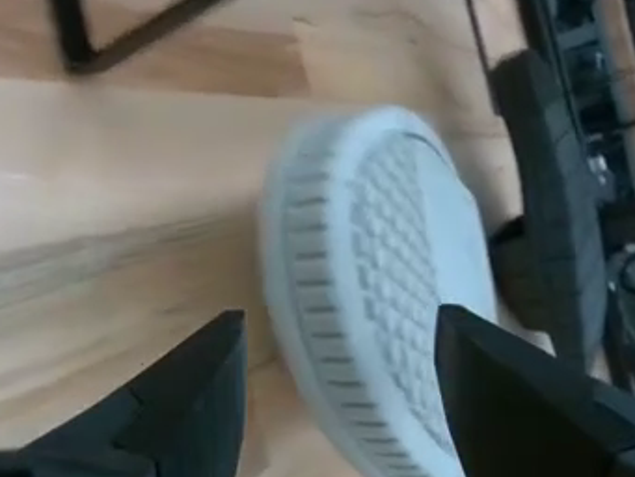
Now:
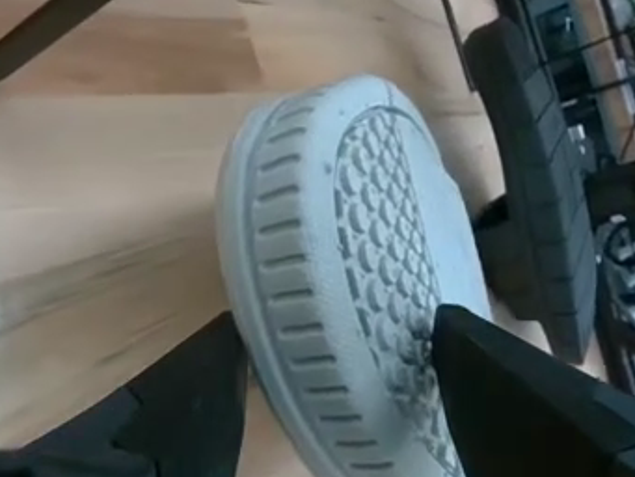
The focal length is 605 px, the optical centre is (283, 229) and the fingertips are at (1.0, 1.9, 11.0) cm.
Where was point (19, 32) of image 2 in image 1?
[129, 33]
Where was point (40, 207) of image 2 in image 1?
[124, 180]
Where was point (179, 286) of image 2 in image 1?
[227, 258]
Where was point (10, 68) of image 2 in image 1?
[111, 62]
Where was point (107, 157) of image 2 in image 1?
[178, 143]
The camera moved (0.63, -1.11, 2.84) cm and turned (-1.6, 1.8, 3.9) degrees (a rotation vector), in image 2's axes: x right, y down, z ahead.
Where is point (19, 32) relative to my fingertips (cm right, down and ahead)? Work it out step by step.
Match in image 1: (129, 33)
Lens distortion: small
With the camera's turn undone = (129, 33) rotated by (1.6, -1.8, -3.9) degrees = (93, 24)
Disparity in x = 93 − 19 = 74 px
Pixels from centre = 93 − 283 = -190 px
Depth = (focal length × move right − pixels from centre × move ahead) / disparity = (605 × 0.63 − (-190) × 2.84) / 74 = (381.15 − (-539.6)) / 74 = 920.75 / 74 = 12.4 cm
Right of the camera = (x − centre x) × depth / focal length = (19 − 283) × 12.4 / 605 = -5.4 cm
Down from the camera = (y − centre y) × depth / focal length = (32 − 229) × 12.4 / 605 = -4.0 cm
From the fingertips = (right, down, depth) − fingertips = (-5.4, -4.0, 12.4) − (1.0, 1.9, 11.0) = (-6.4, -5.9, 1.4) cm
Between the fingers? no
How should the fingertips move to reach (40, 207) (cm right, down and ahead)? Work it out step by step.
Match in image 1: (124, 180)
Lens distortion: small
With the camera's turn undone = (124, 180) rotated by (1.6, -1.8, -3.9) degrees = (100, 174)
Disparity in x = 100 − 40 = 60 px
Pixels from centre = 100 − 283 = -183 px
Depth = (focal length × move right − pixels from centre × move ahead) / disparity = (605 × 0.63 − (-183) × 2.84) / 60 = (381.15 − (-519.72)) / 60 = 900.87 / 60 = 15.0 cm
Right of the camera = (x − centre x) × depth / focal length = (40 − 283) × 15.0 / 605 = -6.0 cm
Down from the camera = (y − centre y) × depth / focal length = (207 − 229) × 15.0 / 605 = -0.5 cm
From the fingertips = (right, down, depth) − fingertips = (-6.0, -0.5, 15.0) − (1.0, 1.9, 11.0) = (-7.0, -2.4, 4.0) cm
Between the fingers? no
